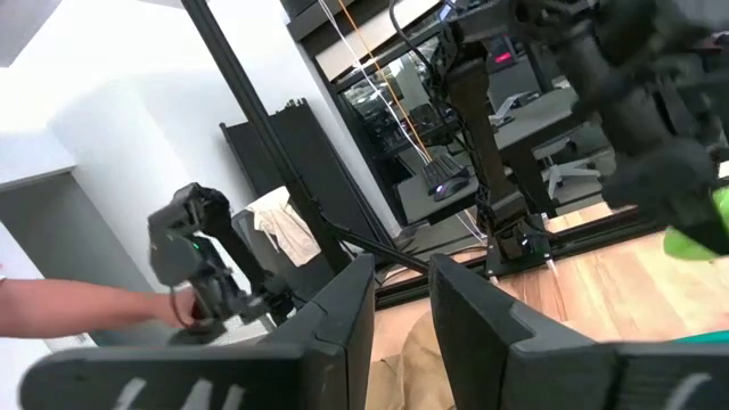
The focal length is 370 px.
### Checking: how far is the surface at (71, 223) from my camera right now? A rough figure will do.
The distance between the lens and the surface at (71, 223) is 11 ft.

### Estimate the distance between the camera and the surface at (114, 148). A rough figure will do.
The range from the camera to the surface at (114, 148) is 10 ft.

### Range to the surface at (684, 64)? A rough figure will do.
The estimated depth of the surface at (684, 64) from the camera is 1 ft.

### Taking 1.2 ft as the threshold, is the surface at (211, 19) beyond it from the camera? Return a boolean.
True

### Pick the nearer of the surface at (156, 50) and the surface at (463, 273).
Measured from the camera, the closer of the surface at (156, 50) and the surface at (463, 273) is the surface at (463, 273).

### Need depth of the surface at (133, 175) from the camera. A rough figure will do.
Judging by eye, the surface at (133, 175) is 10 ft from the camera.

